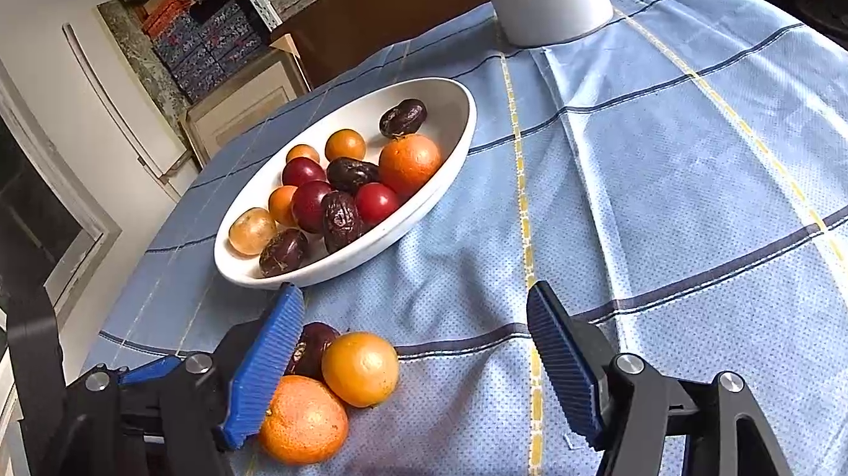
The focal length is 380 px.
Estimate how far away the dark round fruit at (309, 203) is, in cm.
27.6
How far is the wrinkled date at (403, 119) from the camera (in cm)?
35.0
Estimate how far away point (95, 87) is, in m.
1.071
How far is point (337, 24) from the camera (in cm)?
118.9
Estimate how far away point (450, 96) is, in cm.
32.6
